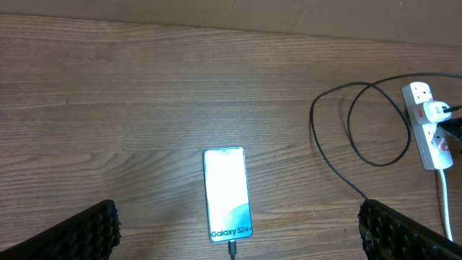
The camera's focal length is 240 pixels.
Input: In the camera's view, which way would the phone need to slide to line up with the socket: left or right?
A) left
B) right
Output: B
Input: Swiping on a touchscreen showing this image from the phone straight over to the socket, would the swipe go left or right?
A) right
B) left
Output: A
